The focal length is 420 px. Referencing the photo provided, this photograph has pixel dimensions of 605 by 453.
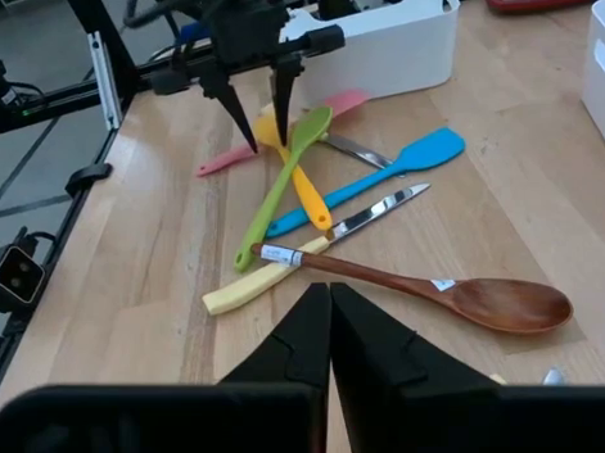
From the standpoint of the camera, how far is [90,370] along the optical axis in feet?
1.026

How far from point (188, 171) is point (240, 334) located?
0.249 m

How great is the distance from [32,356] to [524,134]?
47.7 cm

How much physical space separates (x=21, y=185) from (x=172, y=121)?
2.543 m

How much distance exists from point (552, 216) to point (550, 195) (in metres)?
0.023

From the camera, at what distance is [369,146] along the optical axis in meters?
0.434

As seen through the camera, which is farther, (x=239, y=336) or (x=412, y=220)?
(x=412, y=220)

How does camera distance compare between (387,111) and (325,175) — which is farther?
(387,111)

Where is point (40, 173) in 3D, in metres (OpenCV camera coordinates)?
(-1.711, -0.344, 2.619)

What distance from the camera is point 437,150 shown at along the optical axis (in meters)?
0.397

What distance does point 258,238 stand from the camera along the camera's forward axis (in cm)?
35.2

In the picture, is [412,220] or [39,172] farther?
[39,172]

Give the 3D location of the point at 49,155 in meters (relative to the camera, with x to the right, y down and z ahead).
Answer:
(-1.754, -0.490, 2.784)

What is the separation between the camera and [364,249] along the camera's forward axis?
0.337 m

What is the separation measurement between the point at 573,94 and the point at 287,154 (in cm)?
28.7

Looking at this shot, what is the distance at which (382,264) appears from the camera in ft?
1.055

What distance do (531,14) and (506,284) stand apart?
458 millimetres

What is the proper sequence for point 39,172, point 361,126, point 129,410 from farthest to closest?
point 39,172 → point 361,126 → point 129,410

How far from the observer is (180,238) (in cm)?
40.1

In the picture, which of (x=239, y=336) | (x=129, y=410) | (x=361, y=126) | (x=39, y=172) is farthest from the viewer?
(x=39, y=172)

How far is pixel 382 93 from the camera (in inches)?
19.55

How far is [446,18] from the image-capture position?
434 millimetres

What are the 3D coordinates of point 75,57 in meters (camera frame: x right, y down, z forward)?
(-1.925, -1.434, 3.410)
